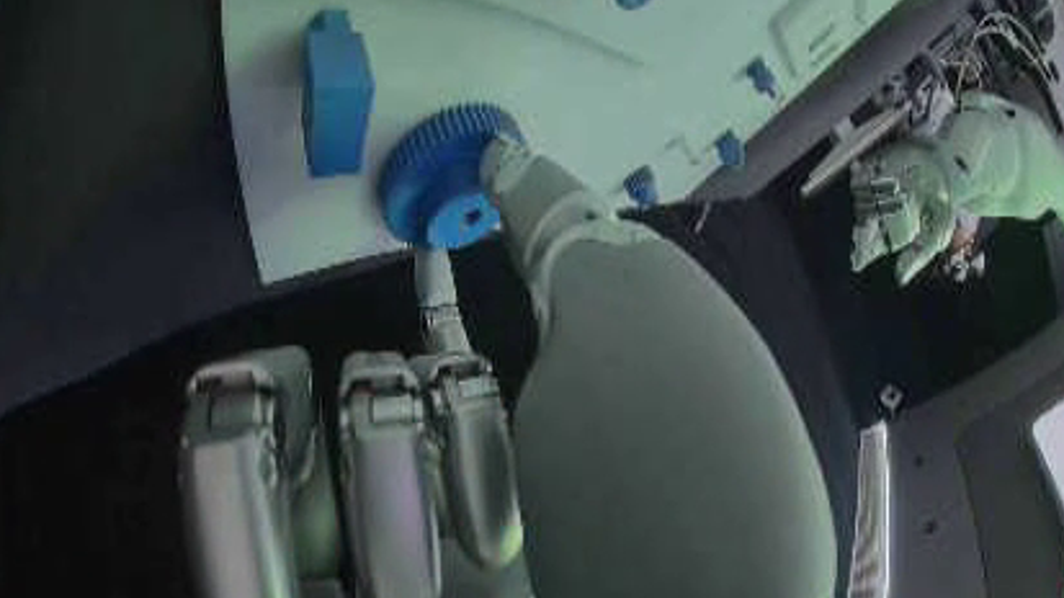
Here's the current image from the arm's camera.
Of the blue block located at (336,106) and the blue toothed gear located at (431,192), the one with the larger depth is the blue toothed gear.
The object referred to as the blue block located at (336,106) is roughly 3 centimeters long.
